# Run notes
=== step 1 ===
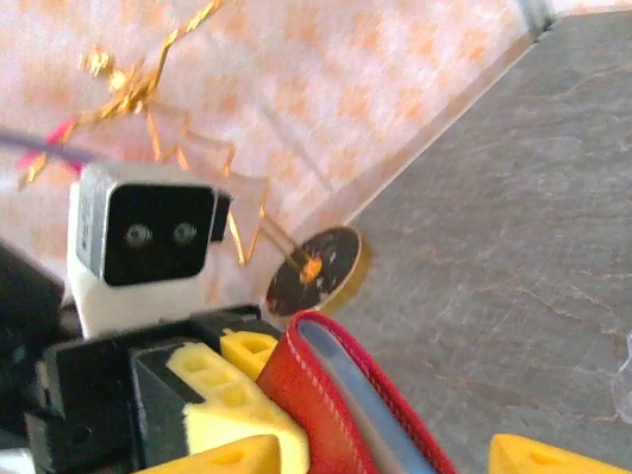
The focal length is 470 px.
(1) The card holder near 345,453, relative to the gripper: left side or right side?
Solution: Left.
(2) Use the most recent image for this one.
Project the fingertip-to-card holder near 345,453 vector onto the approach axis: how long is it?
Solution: 0.025 metres.
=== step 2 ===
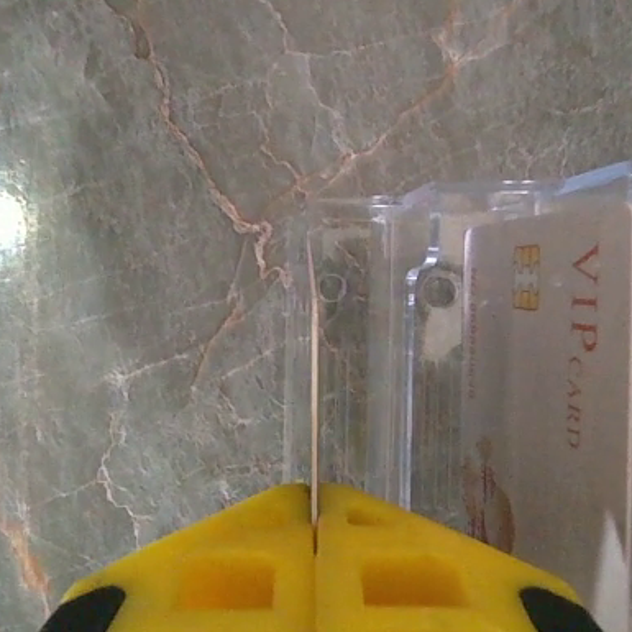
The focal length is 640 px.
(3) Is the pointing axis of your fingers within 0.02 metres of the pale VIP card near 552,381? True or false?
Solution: False.
